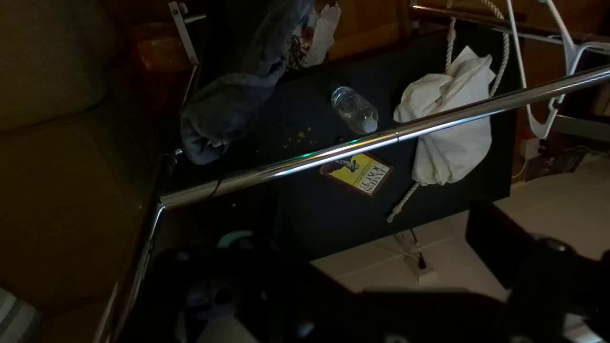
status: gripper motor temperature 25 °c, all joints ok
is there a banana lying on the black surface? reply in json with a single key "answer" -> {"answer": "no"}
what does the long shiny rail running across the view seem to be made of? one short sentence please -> it looks like it's made of polished metal.
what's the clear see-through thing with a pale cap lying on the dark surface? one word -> bottle
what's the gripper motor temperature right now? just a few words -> 25 °c
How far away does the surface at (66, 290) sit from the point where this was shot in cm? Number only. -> 95.2
